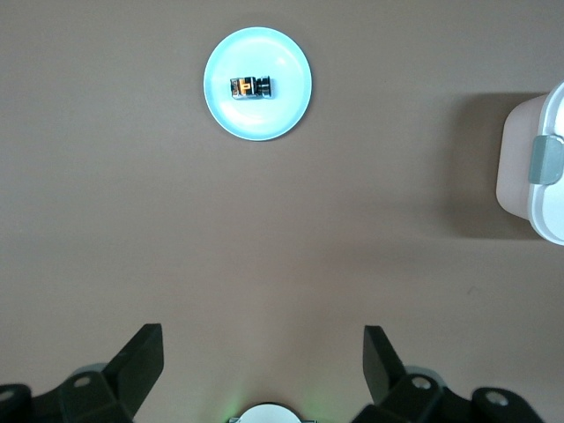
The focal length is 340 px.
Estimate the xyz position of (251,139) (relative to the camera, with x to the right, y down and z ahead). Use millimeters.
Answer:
(-58, -132, 599)

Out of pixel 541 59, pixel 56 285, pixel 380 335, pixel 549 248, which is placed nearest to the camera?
pixel 380 335

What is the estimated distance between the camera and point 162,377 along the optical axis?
28.07 inches

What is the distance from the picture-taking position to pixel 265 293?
2.190 ft

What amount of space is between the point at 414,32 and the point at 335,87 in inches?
6.23

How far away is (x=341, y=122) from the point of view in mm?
603

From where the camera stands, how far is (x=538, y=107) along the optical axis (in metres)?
0.483

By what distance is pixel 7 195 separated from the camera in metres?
0.657

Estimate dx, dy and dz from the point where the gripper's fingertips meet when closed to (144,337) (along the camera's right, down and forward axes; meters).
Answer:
(-0.045, -0.013, -0.029)

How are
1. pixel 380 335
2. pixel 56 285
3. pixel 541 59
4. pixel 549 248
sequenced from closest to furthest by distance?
pixel 380 335 → pixel 541 59 → pixel 549 248 → pixel 56 285

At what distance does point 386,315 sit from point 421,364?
0.130 m

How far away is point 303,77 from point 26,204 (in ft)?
1.902

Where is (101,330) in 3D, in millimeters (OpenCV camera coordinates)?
(-378, 237, 700)

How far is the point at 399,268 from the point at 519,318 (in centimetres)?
25.5

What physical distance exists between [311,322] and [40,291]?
55.5cm

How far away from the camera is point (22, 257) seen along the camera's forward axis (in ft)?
2.226

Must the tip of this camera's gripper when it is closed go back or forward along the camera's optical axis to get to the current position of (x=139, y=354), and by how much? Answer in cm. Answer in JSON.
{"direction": "back", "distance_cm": 3.6}

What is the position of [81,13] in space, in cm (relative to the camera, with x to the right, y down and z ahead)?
(-35.5, -35.2, 59.1)

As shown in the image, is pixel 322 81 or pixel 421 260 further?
pixel 421 260

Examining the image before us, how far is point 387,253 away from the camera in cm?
64.2

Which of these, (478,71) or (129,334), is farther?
(129,334)

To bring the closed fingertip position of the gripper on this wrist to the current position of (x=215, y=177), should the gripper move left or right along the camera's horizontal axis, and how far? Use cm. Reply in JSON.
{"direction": "left", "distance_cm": 11.8}

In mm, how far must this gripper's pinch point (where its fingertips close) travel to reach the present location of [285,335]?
548

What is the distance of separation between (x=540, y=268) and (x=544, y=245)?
44mm

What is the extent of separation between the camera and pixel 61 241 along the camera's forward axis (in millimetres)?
668

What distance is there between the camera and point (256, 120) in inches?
23.87

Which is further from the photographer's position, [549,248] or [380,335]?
[549,248]
